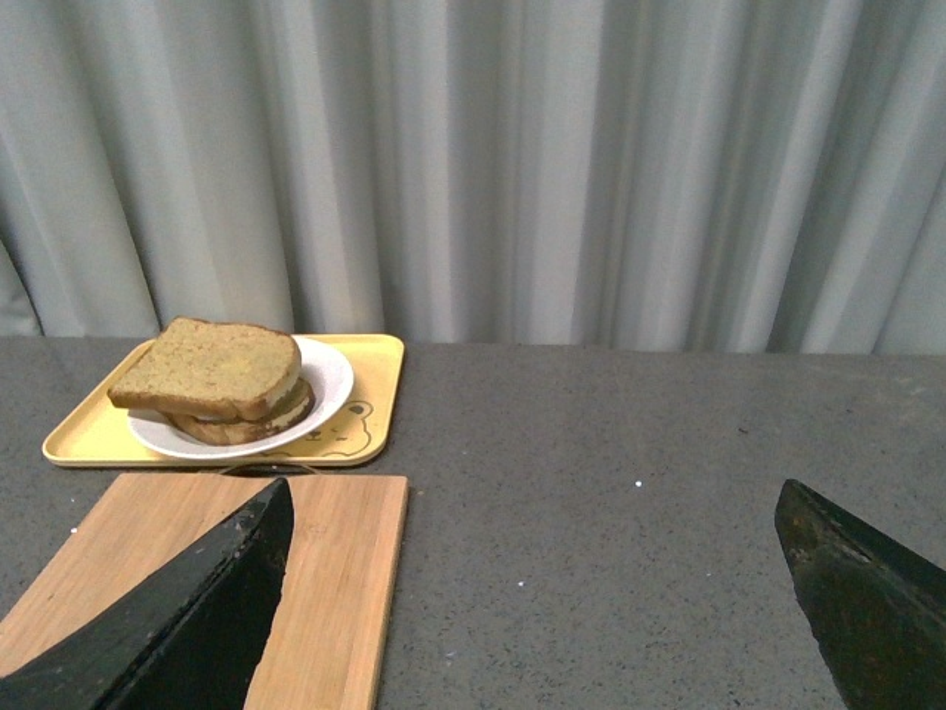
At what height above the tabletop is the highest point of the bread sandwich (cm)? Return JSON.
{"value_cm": 8.8}
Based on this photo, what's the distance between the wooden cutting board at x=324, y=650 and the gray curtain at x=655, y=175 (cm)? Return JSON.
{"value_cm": 55.3}
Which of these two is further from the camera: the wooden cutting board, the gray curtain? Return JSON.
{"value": "gray curtain"}
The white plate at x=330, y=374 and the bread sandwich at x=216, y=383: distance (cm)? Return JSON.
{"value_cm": 12.5}
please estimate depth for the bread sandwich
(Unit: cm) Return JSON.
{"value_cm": 49.5}
